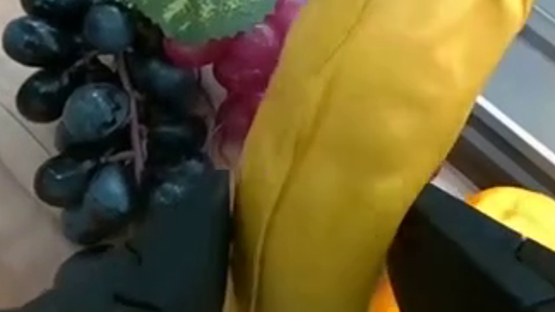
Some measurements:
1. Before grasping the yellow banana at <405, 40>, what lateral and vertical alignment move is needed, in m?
0.009 to the right / 0.037 up
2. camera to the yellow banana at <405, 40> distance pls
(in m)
0.076
